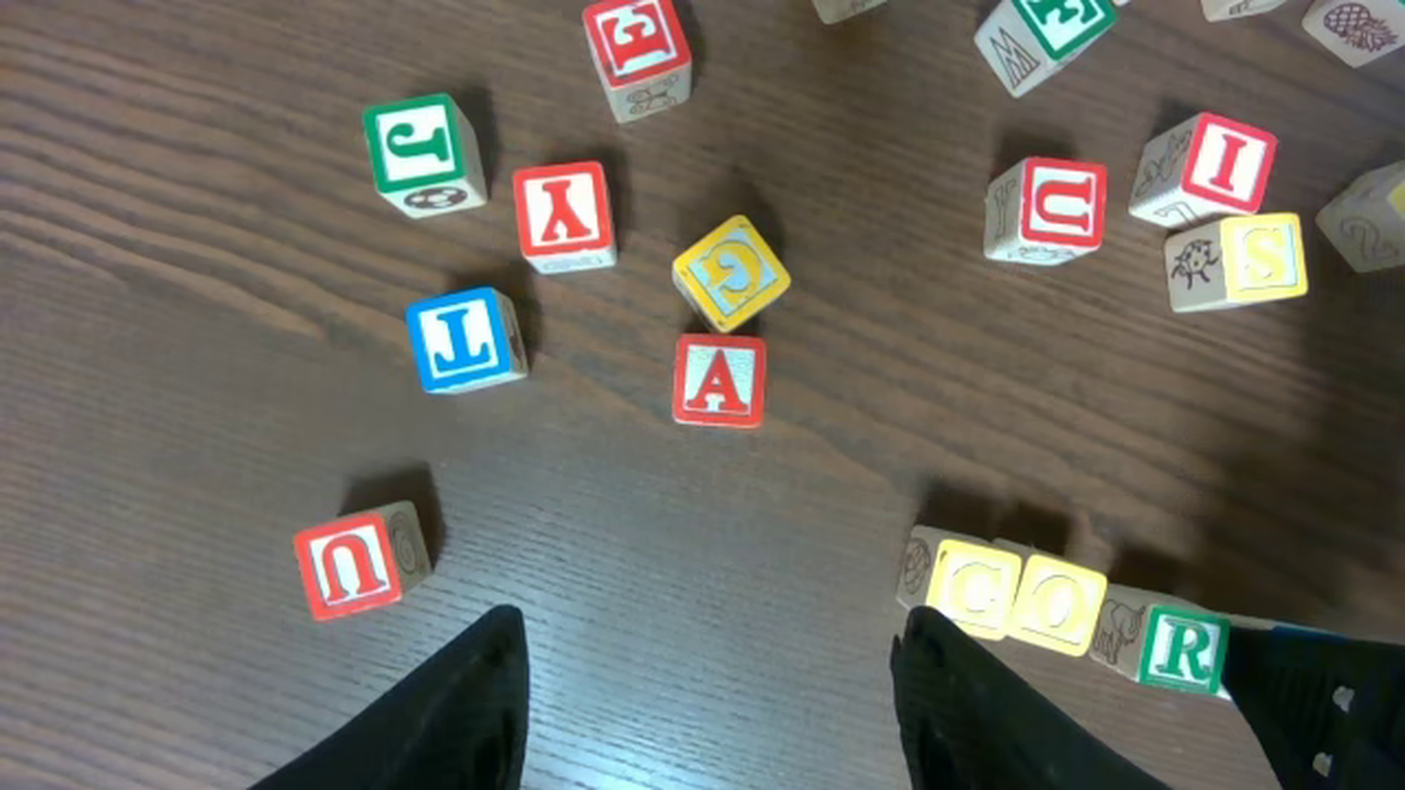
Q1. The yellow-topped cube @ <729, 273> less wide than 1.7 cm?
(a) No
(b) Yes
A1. a

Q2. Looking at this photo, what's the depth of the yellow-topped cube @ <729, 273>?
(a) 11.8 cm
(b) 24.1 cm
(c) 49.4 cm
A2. b

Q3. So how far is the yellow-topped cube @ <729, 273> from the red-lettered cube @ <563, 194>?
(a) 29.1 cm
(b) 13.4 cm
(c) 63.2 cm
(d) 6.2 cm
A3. d

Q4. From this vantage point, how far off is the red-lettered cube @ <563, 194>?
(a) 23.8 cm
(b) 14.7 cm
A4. a

